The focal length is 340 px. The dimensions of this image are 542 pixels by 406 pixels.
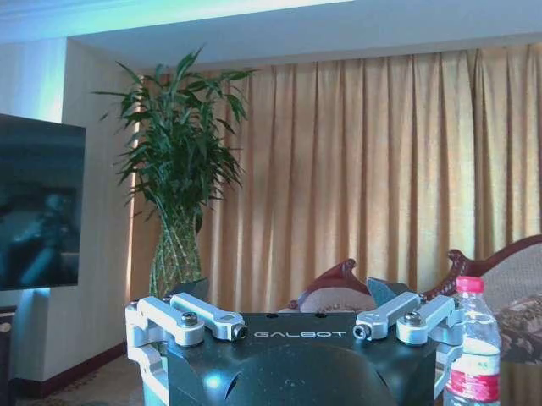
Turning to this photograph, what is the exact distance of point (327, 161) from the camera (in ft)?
8.274

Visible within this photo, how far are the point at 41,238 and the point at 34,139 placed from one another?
55.5 cm

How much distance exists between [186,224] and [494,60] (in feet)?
7.807

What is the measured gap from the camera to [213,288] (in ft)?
8.320

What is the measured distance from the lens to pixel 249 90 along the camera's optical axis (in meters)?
2.699

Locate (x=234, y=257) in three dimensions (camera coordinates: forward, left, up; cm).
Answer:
(263.3, 29.9, -39.5)

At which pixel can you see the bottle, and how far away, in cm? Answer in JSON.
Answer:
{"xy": [470, 350], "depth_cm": 41.5}

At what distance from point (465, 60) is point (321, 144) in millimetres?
1152

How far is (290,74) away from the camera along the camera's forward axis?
2.626 metres

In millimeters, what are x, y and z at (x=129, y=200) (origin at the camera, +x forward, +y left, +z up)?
(2672, 1148, 61)

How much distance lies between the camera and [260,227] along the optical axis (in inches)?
102.94

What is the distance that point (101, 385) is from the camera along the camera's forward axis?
7.167 feet

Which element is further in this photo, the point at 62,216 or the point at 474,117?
the point at 474,117

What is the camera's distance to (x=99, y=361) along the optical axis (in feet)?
8.040

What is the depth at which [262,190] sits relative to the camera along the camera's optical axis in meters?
2.626

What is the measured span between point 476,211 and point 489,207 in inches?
4.83

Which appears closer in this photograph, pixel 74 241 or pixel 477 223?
pixel 74 241
